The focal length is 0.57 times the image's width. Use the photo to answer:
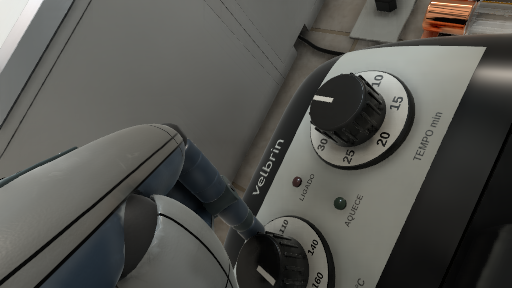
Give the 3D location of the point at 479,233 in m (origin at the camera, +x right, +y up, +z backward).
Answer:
(0.089, -0.036, -0.119)

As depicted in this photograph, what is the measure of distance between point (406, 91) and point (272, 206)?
10.9cm

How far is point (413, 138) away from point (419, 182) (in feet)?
0.077

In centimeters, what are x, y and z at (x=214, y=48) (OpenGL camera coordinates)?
(-5.9, 13.6, -42.5)

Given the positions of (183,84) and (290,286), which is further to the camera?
(183,84)

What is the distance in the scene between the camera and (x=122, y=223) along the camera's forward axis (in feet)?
0.237

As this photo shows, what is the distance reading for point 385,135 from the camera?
0.523 feet

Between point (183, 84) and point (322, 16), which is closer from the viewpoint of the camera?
point (183, 84)

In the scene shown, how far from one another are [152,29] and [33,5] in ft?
0.363

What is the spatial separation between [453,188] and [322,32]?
1.647ft

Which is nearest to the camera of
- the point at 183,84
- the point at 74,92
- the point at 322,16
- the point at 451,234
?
the point at 451,234

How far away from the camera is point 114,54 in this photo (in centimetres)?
32.3

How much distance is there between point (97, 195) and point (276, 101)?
0.523 meters

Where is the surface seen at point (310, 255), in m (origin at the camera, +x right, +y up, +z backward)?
(0.030, -0.062, -0.165)

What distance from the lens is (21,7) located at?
28.4 centimetres

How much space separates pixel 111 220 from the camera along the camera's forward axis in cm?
6.9

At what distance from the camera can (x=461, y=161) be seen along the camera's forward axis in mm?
139

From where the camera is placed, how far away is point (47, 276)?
0.172 feet

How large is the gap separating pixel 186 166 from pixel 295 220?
0.265ft

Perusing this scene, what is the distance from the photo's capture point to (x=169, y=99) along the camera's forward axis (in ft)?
1.299

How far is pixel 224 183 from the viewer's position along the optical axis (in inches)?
5.95

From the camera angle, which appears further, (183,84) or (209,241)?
(183,84)

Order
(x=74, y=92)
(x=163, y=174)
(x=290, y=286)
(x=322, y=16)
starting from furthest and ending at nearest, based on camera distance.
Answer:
(x=322, y=16) → (x=74, y=92) → (x=290, y=286) → (x=163, y=174)
